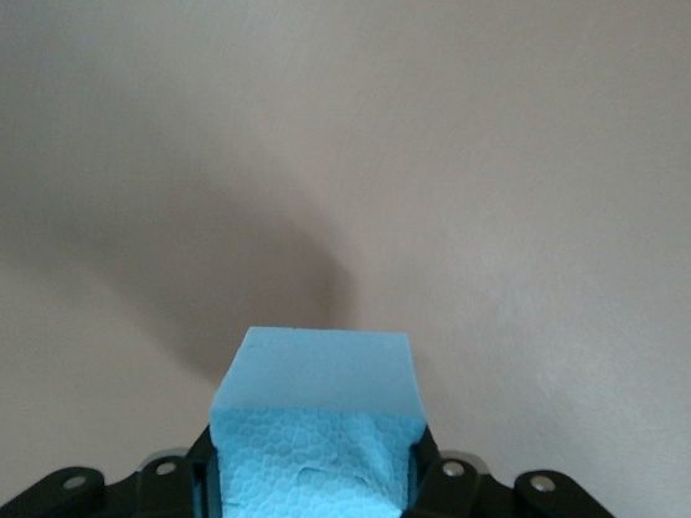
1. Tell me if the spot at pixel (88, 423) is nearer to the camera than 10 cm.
nope
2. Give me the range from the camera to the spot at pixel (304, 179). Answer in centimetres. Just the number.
21.0
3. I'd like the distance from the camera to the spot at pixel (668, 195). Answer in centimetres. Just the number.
21.7
